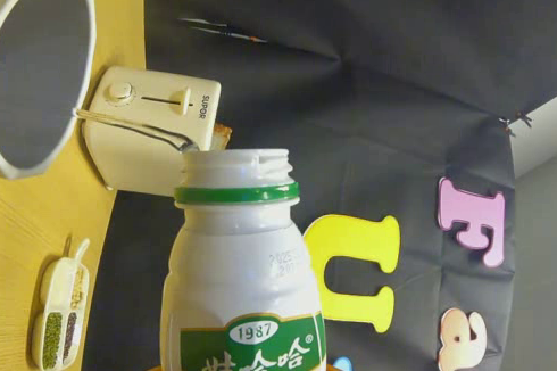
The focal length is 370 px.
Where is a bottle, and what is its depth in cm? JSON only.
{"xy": [244, 353], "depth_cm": 9.9}
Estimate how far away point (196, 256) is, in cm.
10.5
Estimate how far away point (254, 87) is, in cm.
107.9
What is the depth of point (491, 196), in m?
1.295
